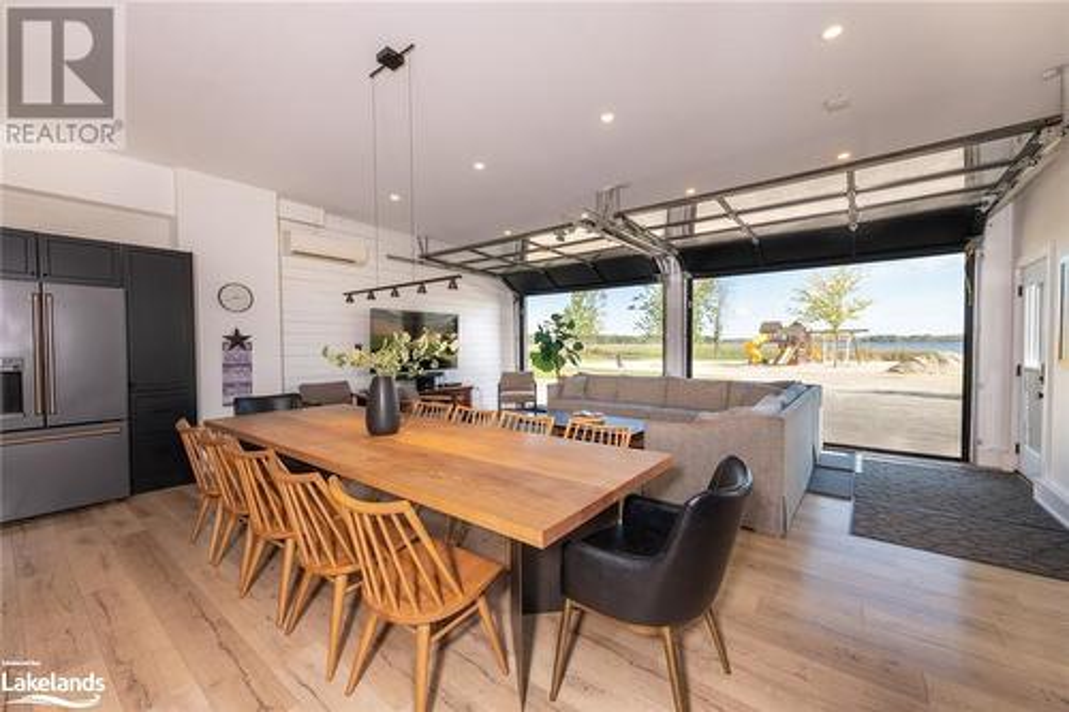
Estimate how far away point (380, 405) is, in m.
2.533
